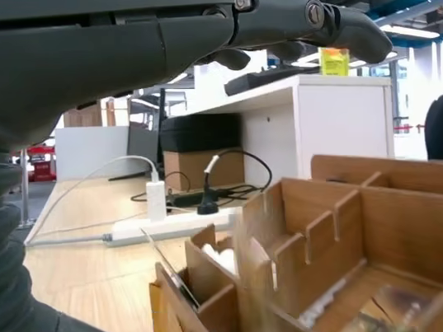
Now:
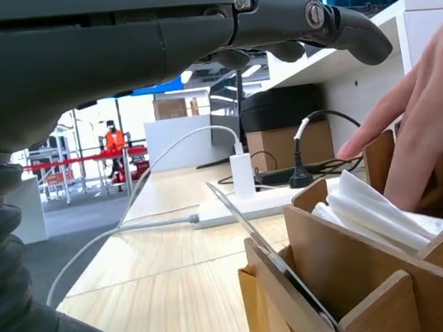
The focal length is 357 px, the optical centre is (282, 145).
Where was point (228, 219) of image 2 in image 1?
[139, 239]
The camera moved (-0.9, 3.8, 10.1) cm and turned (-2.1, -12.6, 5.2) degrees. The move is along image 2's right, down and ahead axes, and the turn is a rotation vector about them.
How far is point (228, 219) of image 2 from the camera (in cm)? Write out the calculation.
In image 1: (139, 239)
Lens distortion: small
With the camera's turn undone = (139, 239) rotated by (2.1, 12.6, -5.2) degrees = (232, 228)
Disparity in y = 228 − 219 = 9 px, too small to triangulate
Depth ≈ 46.4 cm
